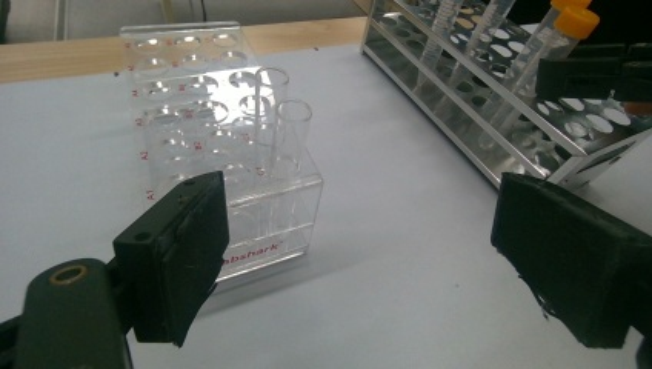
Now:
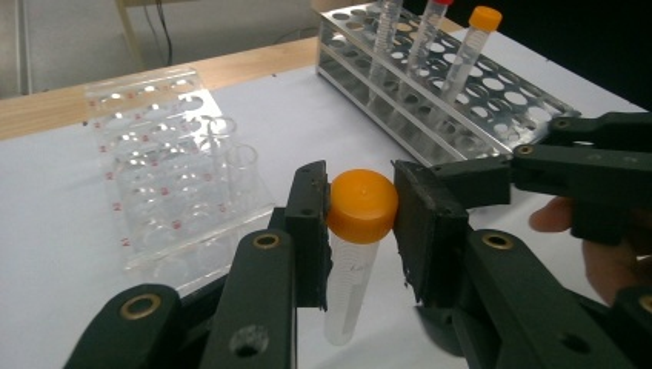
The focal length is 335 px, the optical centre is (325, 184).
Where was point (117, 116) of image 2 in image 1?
[153, 61]
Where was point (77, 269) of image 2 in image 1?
[93, 222]
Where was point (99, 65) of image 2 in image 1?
hidden
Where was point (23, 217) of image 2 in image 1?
[44, 161]
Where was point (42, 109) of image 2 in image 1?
[74, 56]
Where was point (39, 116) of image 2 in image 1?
[71, 62]
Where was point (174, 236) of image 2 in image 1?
hidden
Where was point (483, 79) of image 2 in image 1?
hidden
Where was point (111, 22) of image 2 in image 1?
out of view
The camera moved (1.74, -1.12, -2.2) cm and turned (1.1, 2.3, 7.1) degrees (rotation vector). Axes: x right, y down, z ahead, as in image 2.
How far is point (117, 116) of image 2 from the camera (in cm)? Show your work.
In image 1: (153, 61)
Lens distortion: small
Corrected for the turn = (153, 61) rotated by (-1.1, -2.3, -7.1) degrees = (123, 89)
Disparity in y = 89 - 116 = -27 px
Pixels from centre = 89 - 184 = -95 px
Depth = (focal length * move down - pixels from centre * move ahead) / disparity = (335 * (-1.12) - (-95) * (-2.2)) / (-27) = (-375.2 - 209) / (-27) = -584.2 / (-27) = 21.6 cm
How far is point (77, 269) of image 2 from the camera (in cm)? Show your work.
In image 1: (93, 222)
Lens distortion: small
Corrected for the turn = (93, 222) rotated by (-1.1, -2.3, -7.1) degrees = (79, 260)
Disparity in y = 260 - 269 = -9 px, too small to triangulate
Estimated depth ~ 22.1 cm
